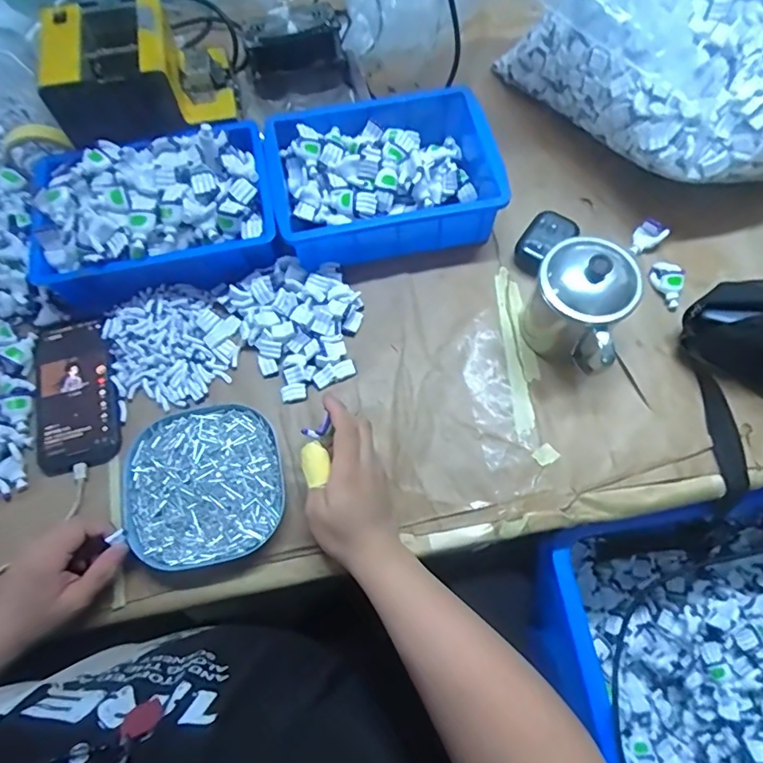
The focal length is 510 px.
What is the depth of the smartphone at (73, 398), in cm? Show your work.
Opposite edges: (77, 322), (88, 467)
True span parallel to the image plane ≈ 15.2 cm
Span in pixels = √((88 − 77)² + (467 − 322)²) = 145 px
Distance from the camera = focal length × true span ÷ span in pixels = 510 × 15.2 ÷ 145 = 53.5 cm
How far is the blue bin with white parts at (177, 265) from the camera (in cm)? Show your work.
Opposite edges: (30, 243), (272, 199)
True span parallel to the image plane ≈ 26.4 cm
Span in pixels = √((272 − 30)² + (243 − 199)²) = 246 px
Distance from the camera = focal length × true span ÷ span in pixels = 510 × 26.4 ÷ 246 = 54.7 cm
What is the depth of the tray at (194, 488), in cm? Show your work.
Opposite edges: (206, 407), (205, 567)
True span parallel to the image plane ≈ 15.1 cm
Span in pixels = √((206 − 205)² + (567 − 407)²) = 160 px
Distance from the camera = focal length × true span ÷ span in pixels = 510 × 15.1 ÷ 160 = 48.1 cm
